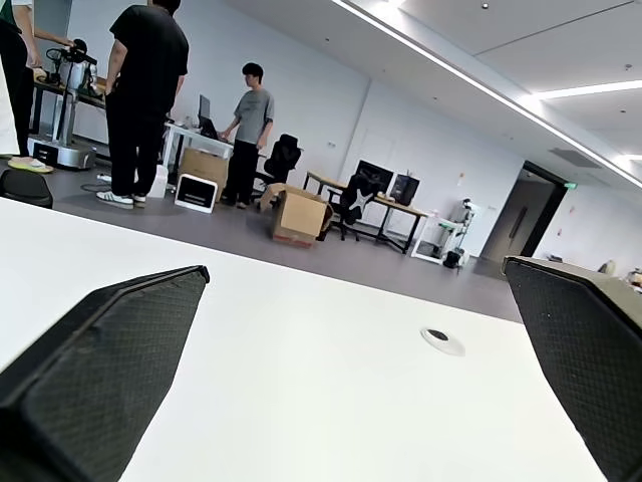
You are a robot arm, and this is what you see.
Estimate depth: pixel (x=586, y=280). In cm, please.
Depth: 6.7 cm.
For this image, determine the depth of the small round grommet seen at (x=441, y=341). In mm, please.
I'd estimate 497 mm.
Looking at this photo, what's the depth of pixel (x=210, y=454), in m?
0.200 m or so.
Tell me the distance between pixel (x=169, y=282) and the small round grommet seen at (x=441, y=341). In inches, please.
Around 19.4 in, point to point.
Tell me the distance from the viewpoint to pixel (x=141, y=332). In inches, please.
Roughly 2.6 in.
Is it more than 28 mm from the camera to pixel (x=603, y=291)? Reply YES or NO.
YES
